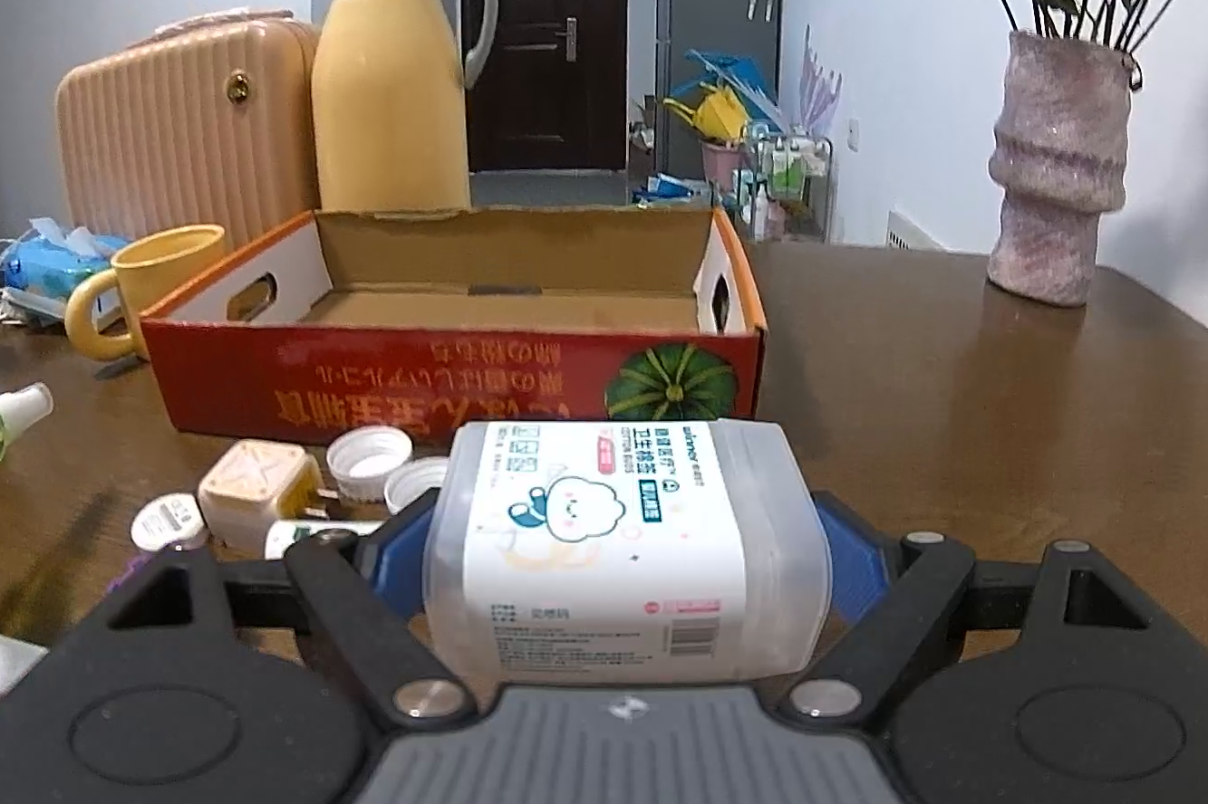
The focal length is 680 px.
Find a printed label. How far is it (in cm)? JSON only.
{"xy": [606, 557], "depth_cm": 11.5}
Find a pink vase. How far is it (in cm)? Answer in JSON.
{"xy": [1059, 160], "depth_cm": 47.6}
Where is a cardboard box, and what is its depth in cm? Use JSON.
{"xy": [344, 352], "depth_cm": 29.6}
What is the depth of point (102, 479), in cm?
28.1
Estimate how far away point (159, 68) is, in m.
0.47
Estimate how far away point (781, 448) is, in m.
0.14
